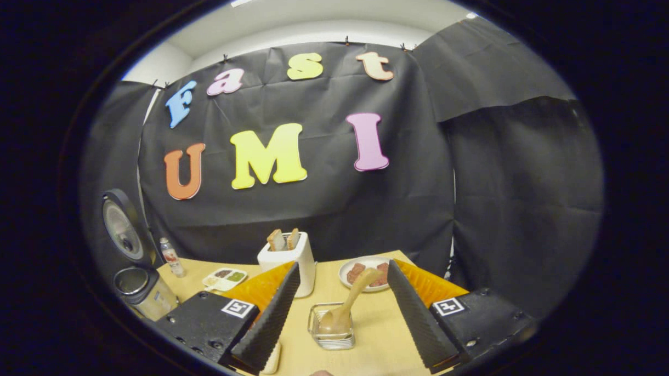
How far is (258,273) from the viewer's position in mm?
538

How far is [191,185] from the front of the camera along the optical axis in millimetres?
649

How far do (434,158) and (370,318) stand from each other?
81.4 cm

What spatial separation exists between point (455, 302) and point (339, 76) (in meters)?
1.043

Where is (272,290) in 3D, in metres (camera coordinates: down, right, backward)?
(0.077, -0.043, -0.094)

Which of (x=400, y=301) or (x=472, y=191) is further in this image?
(x=472, y=191)

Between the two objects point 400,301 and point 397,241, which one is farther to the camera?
point 397,241

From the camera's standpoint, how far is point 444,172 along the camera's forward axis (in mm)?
761

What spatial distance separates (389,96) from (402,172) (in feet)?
1.471

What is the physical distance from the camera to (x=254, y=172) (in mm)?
727

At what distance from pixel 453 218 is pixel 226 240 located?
3.768 ft

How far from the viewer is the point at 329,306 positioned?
277 millimetres

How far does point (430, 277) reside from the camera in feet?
0.326

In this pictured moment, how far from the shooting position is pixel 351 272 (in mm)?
502

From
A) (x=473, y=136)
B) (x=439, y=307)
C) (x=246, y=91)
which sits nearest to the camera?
(x=439, y=307)

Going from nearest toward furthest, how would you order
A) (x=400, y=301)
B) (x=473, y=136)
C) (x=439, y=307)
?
(x=439, y=307), (x=400, y=301), (x=473, y=136)

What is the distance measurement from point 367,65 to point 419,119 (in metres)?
0.484

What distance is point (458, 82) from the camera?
52.8cm

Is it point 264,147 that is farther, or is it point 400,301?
point 264,147

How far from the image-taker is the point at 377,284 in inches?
16.71

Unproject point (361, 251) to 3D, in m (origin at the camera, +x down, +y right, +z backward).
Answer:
(0.334, 0.125, -0.762)

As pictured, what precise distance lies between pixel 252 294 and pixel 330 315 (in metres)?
0.247

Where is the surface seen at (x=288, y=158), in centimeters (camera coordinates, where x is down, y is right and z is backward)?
(-14.9, -20.1, -74.2)
